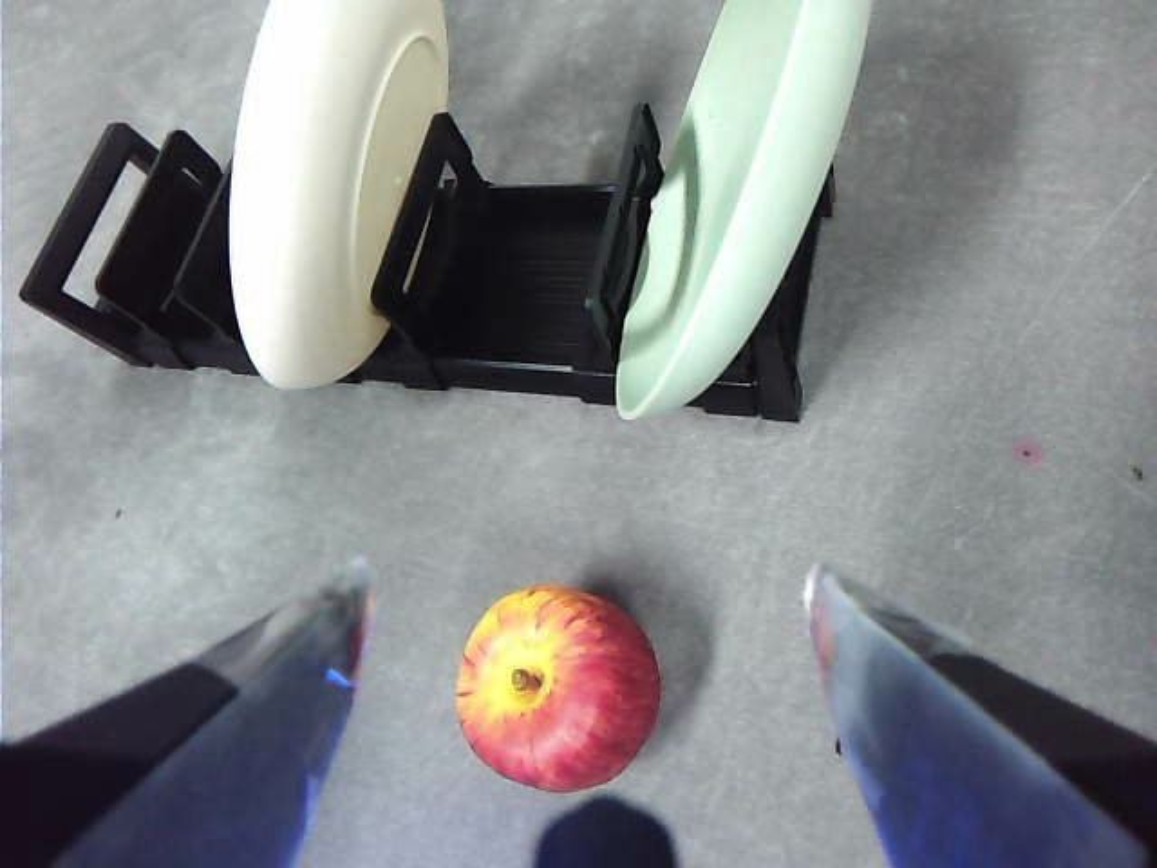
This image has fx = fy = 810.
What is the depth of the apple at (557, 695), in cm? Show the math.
Real size ≈ 6.5 cm
Opposite edges: (538, 788), (580, 592)
Size in the image = sqrt((580 - 538)^2 + (788 - 592)^2) = 200 px
Depth = focal length * real size / size in the image = 810 * 6.5 / 200 = 26.3 cm
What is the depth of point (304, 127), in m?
0.26
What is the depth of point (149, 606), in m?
0.41
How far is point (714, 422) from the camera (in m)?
0.36
